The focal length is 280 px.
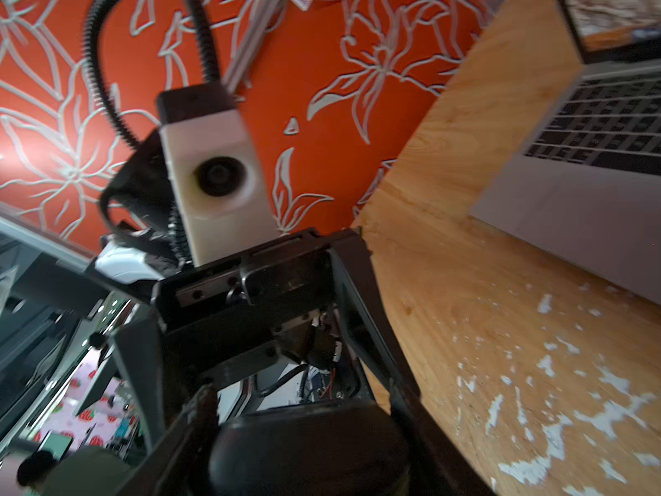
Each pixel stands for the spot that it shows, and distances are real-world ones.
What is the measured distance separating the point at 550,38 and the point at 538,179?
0.259 meters

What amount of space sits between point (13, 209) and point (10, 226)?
0.037 m

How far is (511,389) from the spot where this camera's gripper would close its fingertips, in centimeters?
27.5

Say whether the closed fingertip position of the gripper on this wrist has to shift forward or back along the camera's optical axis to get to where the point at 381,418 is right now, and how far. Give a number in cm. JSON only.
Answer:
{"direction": "back", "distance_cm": 2.4}

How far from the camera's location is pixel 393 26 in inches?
25.45

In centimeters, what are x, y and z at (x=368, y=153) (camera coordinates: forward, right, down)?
(74.2, 9.6, -23.3)

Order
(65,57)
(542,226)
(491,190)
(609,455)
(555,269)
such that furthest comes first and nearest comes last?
(65,57) > (491,190) > (542,226) > (555,269) > (609,455)

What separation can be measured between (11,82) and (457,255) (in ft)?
2.933

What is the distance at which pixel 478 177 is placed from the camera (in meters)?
0.452

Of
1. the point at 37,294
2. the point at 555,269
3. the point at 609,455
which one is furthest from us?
the point at 37,294

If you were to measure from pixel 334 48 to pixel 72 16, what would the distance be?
53.5 cm

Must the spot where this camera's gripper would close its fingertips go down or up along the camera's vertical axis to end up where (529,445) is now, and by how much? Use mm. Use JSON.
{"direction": "down", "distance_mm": 109}

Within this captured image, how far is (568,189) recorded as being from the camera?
33.2cm

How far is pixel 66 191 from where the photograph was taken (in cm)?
59.4

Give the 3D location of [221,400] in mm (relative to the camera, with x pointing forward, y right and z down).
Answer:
(799, -324, 419)

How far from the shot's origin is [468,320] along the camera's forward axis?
1.171ft

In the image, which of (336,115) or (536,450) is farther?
(336,115)

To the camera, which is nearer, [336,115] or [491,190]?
[491,190]

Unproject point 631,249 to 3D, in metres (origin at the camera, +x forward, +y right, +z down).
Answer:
(0.266, 0.258, 0.001)

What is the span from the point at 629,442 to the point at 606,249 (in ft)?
0.482

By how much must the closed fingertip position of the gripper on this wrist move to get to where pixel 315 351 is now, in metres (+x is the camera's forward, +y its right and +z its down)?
(0.416, -0.021, 0.128)

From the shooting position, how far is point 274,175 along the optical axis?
2.332 ft

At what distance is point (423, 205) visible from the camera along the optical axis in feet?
1.766

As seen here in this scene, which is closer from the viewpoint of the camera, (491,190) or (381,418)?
(381,418)

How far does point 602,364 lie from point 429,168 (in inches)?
15.87

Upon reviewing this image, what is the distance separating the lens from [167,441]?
0.219 feet

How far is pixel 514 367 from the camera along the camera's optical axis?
295 millimetres
